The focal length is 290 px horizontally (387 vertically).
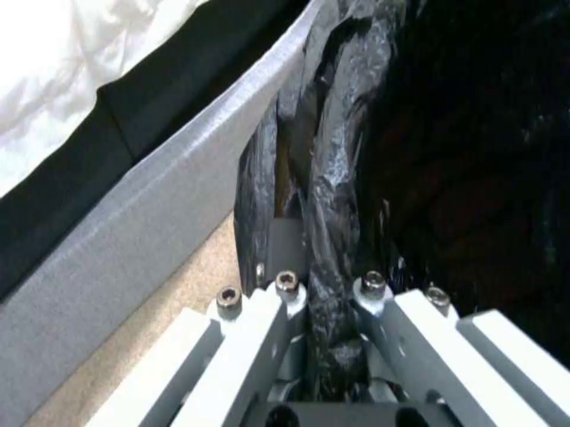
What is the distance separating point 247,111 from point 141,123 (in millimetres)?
200

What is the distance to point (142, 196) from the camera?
45.8cm

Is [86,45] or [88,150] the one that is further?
[88,150]

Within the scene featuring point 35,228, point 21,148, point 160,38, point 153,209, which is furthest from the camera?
point 153,209

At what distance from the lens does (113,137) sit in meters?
0.422

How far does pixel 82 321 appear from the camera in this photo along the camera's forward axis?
18.10 inches

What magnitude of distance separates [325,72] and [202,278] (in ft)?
1.622

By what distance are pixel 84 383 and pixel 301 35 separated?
0.667 m

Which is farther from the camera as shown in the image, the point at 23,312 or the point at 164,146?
the point at 164,146

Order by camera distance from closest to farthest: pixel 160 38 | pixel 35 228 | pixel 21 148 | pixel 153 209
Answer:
1. pixel 21 148
2. pixel 35 228
3. pixel 160 38
4. pixel 153 209

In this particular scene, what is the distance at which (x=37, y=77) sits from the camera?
283mm

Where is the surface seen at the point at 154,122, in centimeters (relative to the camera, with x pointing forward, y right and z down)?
(46.7, -20.9, -11.0)

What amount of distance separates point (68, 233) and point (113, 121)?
135mm

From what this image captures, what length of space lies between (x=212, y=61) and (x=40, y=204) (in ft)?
1.009

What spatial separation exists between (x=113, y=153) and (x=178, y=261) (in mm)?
200

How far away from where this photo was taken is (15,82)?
268mm

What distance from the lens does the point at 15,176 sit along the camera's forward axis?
0.303 m

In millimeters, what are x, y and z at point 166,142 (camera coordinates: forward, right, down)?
(493, -200, -91)

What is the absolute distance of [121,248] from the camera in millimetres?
463

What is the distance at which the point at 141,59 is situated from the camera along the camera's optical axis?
0.396m

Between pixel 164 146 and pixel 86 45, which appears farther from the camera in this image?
pixel 164 146

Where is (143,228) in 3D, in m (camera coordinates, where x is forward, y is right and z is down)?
(0.480, -0.234, 0.018)

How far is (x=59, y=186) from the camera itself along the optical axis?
1.226 ft
